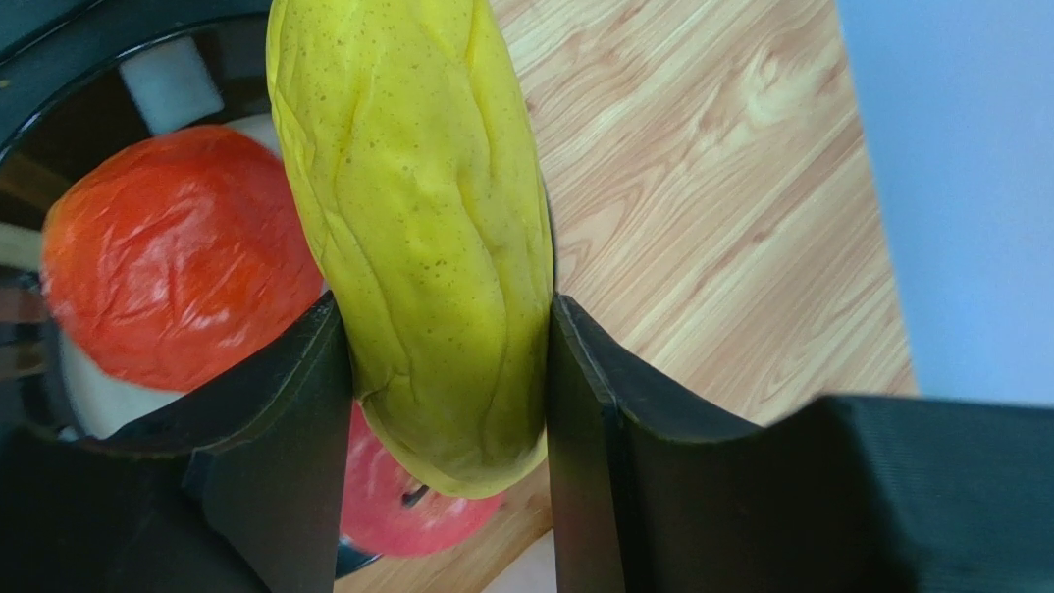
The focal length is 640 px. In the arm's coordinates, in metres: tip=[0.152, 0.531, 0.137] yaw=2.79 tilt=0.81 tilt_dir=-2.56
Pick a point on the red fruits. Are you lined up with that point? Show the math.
Red fruits: pixel (180, 254)
Going straight down, the gripper lands at: (441, 310)
Gap right in the picture: about -0.050 m
Gap up in the picture: about 0.011 m
Picture right, in the arm's axes = (cos(yaw), sin(yaw)) = (cos(2.79), sin(2.79)) = (-0.939, 0.344)
Picture up, in the arm's axes = (-sin(yaw), cos(yaw)) = (-0.344, -0.939)
Move = gap right * picture right + gap up * picture up = -0.050 * (-0.939, 0.344) + 0.011 * (-0.344, -0.939) = (0.043, -0.028) m
Goal = tip + move = (0.152, 0.531) + (0.043, -0.028) = (0.195, 0.503) m
Distance to move = sqrt(0.043^2 + (-0.028)^2) = 0.051 m
Lined up (within 0.02 m)? 0.051 >= 0.02, so no
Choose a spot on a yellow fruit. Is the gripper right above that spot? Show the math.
Yellow fruit: pixel (414, 182)
Going straight down, the gripper lands at: (441, 310)
Gap right in the picture: about -0.020 m
Gap up in the picture: about 0.036 m
Picture right, in the arm's axes = (cos(yaw), sin(yaw)) = (cos(2.79), sin(2.79)) = (-0.939, 0.344)
Picture up, in the arm's axes = (-sin(yaw), cos(yaw)) = (-0.344, -0.939)
Move = gap right * picture right + gap up * picture up = -0.020 * (-0.939, 0.344) + 0.036 * (-0.344, -0.939) = (0.006, -0.041) m
Goal = tip + move = (0.152, 0.531) + (0.006, -0.041) = (0.158, 0.490) m
Distance to move = sqrt(0.006^2 + (-0.041)^2) = 0.041 m
Lined up (within 0.02 m)? 0.041 >= 0.02, so no
